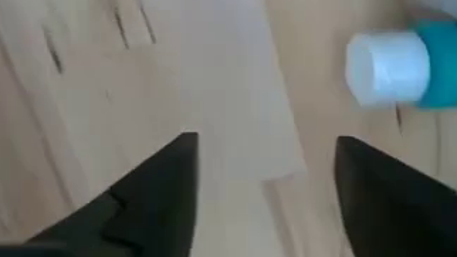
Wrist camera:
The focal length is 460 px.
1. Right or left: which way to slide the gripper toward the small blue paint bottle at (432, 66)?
Right.
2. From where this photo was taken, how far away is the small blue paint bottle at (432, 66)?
~0.17 m.
